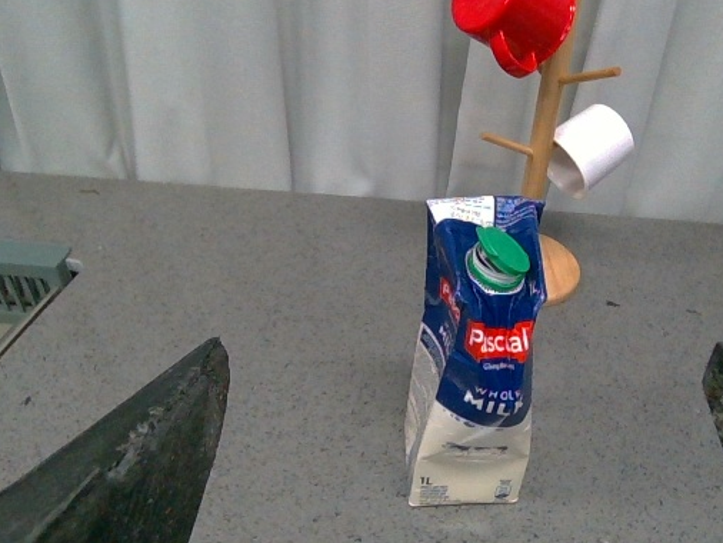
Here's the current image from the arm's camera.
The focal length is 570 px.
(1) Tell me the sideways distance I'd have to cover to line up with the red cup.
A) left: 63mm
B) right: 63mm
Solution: B)
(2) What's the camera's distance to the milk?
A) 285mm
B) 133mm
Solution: A)
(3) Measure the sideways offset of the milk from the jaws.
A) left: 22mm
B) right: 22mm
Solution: B)
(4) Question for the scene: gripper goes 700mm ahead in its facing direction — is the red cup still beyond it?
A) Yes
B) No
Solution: B)
